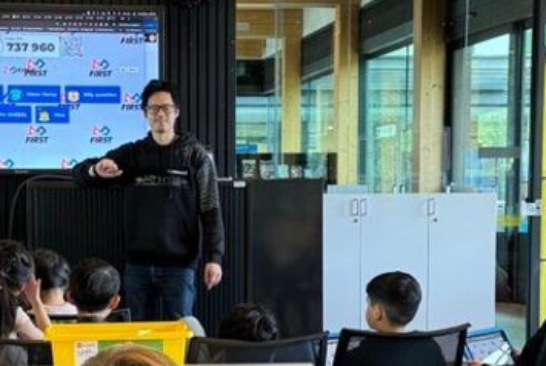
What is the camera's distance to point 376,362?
3589 mm

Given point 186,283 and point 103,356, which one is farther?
point 186,283

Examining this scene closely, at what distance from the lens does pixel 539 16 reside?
831cm

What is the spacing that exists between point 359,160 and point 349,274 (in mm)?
1220

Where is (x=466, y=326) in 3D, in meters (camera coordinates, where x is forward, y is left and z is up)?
(3.85, -0.67, -0.50)

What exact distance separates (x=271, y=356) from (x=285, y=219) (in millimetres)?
3253

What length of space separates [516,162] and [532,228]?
0.54 meters

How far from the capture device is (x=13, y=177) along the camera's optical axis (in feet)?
20.5

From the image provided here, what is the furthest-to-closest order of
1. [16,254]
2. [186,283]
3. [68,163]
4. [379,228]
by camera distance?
[379,228], [68,163], [186,283], [16,254]

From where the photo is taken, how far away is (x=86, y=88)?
6257 millimetres

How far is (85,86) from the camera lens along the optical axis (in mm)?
6257

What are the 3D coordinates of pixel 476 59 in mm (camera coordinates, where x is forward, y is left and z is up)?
(8841, -1579, 958)

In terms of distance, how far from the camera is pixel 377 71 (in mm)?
8689

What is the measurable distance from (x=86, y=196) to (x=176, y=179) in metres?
1.04

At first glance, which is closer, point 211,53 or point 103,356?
point 103,356

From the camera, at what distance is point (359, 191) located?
25.8 ft

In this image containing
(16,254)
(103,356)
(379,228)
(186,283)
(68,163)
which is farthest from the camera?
(379,228)

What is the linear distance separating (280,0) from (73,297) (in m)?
4.63

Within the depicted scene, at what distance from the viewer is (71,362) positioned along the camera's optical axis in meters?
3.00

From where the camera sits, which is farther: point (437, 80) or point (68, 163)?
point (437, 80)

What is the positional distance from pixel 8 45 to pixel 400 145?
351cm

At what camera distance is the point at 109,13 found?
633 centimetres

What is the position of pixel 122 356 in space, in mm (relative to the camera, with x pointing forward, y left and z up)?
(1753, 244, -280)
